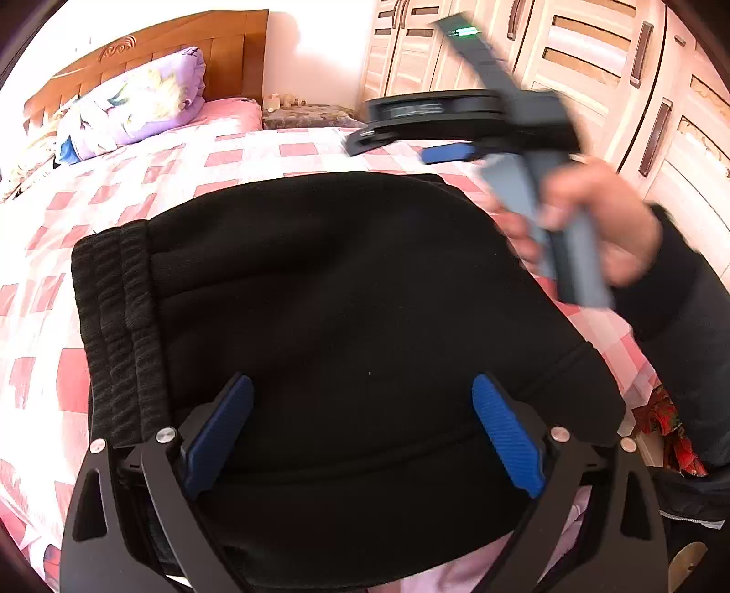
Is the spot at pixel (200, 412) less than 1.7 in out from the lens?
No.

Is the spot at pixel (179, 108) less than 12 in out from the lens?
No.

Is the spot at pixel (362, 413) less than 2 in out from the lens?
No.

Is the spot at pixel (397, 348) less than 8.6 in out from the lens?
Yes.

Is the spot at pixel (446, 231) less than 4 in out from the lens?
No.

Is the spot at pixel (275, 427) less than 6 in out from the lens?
Yes.

